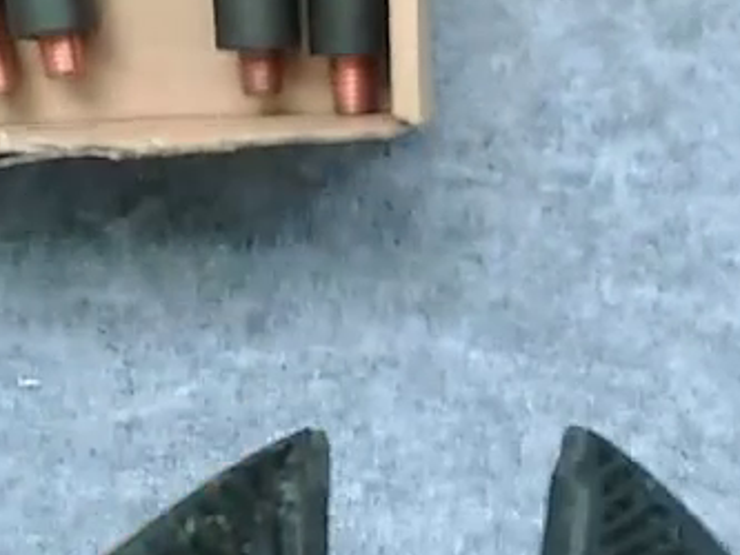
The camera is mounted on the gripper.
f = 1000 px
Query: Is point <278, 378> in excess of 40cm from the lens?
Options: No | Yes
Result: No
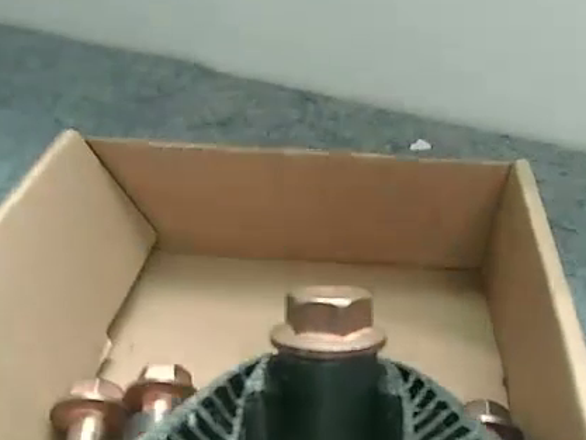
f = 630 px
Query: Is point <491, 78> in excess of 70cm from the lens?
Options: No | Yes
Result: No
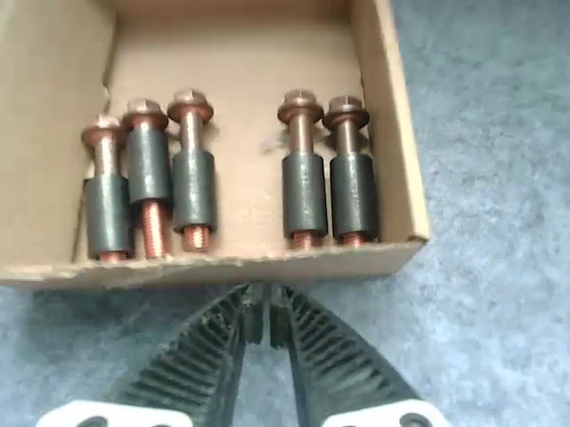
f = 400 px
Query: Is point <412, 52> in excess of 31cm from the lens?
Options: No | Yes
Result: No
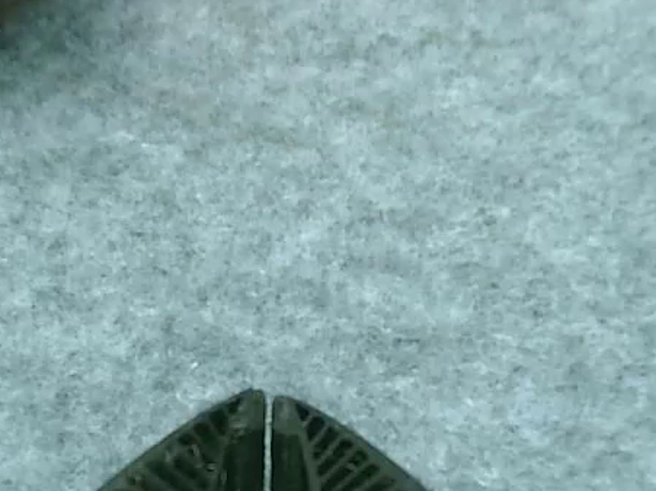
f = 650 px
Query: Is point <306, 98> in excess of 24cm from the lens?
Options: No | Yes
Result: No
